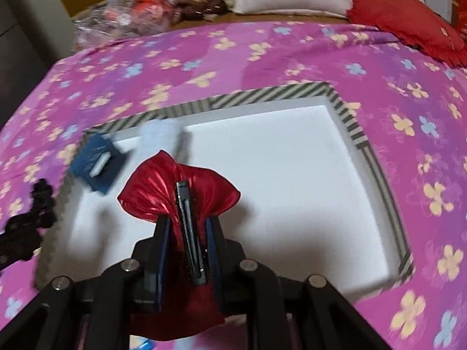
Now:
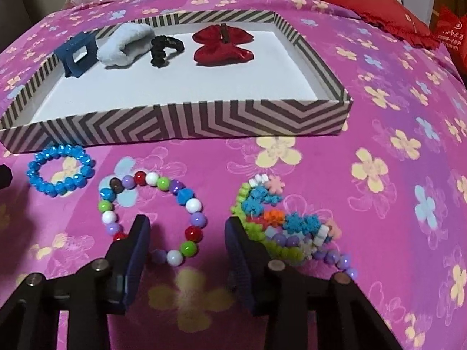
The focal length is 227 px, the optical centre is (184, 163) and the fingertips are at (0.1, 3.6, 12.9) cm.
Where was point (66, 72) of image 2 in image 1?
[89, 187]
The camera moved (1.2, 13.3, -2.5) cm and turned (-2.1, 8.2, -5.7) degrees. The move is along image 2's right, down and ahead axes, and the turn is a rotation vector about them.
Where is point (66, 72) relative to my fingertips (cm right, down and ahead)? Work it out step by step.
Same point in image 1: (89, 187)
Lens distortion: too large to triangulate
Depth by eye ≈ 26.6 cm
Right of the camera ≈ -16.5 cm
Down from the camera ≈ -12.7 cm
Offset = (right, down, depth) - fingertips = (-16.5, -12.7, 26.6) - (0.1, 3.6, 12.9) = (-16.6, -16.3, 13.7) cm
Is that point where the fingertips would close? no
